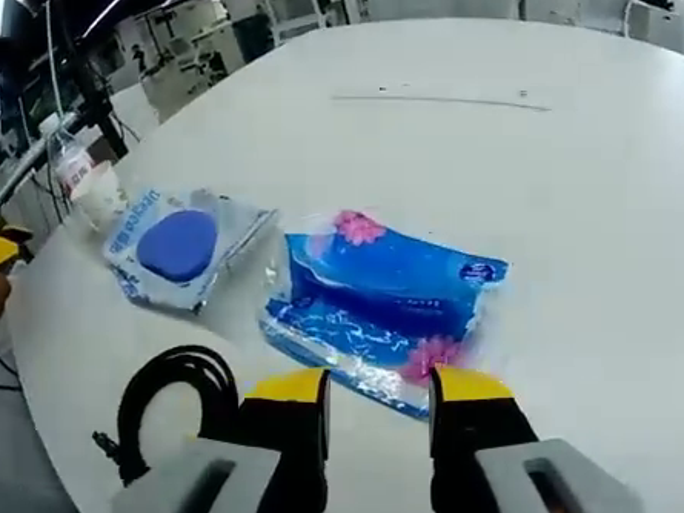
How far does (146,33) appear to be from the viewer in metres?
3.615

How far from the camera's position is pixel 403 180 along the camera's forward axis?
27.4 centimetres

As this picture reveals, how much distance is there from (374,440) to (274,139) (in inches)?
14.15

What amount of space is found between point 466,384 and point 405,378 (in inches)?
3.56

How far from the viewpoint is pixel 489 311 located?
0.178 metres

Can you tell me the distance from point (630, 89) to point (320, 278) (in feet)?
1.749

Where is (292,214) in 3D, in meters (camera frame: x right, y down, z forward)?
(-0.043, -0.036, 0.281)

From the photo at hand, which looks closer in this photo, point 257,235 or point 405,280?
point 405,280

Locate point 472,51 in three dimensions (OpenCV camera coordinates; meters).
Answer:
(0.236, -0.376, 0.478)

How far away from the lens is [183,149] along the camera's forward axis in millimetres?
462

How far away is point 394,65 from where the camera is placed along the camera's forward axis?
1.598 feet

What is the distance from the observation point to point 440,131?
314 millimetres

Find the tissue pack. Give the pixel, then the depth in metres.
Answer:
(378, 303), 0.175 metres

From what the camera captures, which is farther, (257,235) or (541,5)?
(541,5)

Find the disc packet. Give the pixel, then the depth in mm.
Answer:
[179,246], 275 mm

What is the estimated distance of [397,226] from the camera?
0.791 ft

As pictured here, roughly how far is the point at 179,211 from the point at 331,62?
0.463 metres

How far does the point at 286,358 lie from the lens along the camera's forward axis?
0.635 ft

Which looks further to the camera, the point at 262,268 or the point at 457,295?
the point at 262,268
